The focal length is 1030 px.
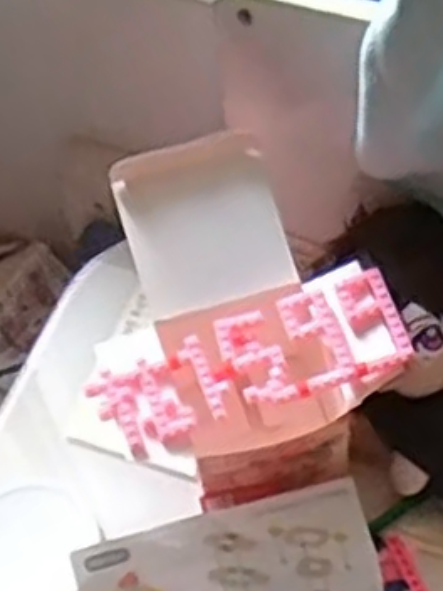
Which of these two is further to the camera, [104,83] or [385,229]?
[104,83]

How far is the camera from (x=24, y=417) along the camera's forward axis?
26.97 inches

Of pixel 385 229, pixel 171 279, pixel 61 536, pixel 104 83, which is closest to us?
pixel 61 536

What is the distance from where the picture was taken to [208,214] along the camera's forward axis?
626 mm

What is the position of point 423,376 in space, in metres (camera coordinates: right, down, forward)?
(0.118, 0.047, 0.594)

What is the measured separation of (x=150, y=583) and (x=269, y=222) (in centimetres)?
22.2

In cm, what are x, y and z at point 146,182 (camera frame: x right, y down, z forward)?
(-4.3, -6.5, 62.8)

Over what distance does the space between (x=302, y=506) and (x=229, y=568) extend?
0.05 metres

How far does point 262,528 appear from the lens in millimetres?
569

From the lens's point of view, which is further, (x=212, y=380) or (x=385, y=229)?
(x=385, y=229)

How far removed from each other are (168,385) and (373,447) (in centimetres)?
13.7

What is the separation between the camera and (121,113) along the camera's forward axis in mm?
942

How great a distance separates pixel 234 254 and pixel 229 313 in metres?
0.04

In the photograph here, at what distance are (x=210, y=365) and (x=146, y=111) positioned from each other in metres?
0.38

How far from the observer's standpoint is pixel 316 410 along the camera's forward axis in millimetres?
661

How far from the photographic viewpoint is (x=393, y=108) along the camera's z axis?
0.53 metres

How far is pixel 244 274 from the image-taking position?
0.62 meters

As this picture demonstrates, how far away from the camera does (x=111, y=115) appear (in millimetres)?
955

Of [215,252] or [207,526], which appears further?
[215,252]

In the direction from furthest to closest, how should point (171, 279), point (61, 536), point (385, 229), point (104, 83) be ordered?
point (104, 83) > point (385, 229) > point (171, 279) > point (61, 536)

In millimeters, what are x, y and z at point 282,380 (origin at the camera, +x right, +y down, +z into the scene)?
(33, 46, 562)

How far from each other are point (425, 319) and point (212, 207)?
0.14 metres

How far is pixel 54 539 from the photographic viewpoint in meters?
0.54
